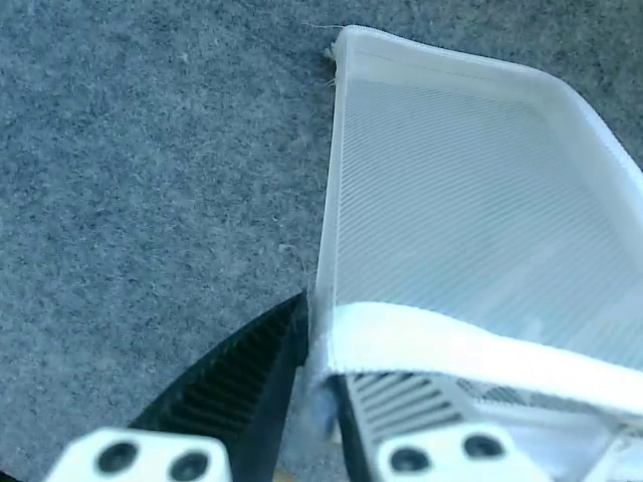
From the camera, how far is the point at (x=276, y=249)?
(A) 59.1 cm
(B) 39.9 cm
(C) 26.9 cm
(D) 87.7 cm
(C) 26.9 cm
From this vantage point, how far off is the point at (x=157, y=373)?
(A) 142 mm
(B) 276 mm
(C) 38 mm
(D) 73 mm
(B) 276 mm
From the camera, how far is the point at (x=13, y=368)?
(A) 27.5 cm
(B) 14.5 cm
(A) 27.5 cm
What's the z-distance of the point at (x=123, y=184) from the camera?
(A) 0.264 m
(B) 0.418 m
(A) 0.264 m
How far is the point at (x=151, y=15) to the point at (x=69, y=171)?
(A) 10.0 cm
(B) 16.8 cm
(A) 10.0 cm
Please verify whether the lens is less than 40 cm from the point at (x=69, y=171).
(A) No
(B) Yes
(B) Yes
